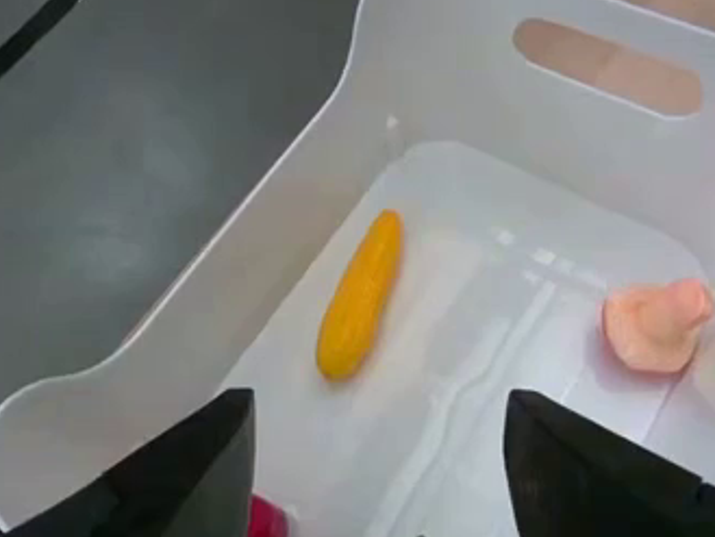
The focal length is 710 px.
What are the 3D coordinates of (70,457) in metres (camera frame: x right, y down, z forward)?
(-0.076, 0.050, 0.180)

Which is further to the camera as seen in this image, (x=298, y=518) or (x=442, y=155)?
(x=442, y=155)

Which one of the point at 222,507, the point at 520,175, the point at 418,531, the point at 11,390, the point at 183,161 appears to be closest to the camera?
the point at 222,507

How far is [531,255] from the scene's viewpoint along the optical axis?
0.250m

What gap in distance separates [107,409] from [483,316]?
12.5cm

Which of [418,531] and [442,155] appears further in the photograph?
[442,155]

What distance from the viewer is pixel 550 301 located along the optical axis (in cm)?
24.2

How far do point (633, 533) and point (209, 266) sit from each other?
153mm

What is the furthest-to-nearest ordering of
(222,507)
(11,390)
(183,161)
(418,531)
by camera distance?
(183,161)
(11,390)
(418,531)
(222,507)

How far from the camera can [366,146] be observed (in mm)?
250

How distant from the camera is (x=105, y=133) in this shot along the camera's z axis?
135.1cm

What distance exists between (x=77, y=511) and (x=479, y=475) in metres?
0.172

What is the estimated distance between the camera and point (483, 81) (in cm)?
23.9

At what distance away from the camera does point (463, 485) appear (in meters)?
0.217

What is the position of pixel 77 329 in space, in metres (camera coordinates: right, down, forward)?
(-0.475, 0.103, 1.163)

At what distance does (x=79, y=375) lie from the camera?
17.5 centimetres

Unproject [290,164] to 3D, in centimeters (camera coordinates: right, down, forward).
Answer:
(-2.1, -3.1, 21.4)

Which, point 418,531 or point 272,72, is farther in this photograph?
point 272,72

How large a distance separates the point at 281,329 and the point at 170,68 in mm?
1290

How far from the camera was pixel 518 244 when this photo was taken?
9.93 inches

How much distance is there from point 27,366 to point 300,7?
878mm

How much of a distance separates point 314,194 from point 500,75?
7.2 centimetres

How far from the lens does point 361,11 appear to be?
0.696ft
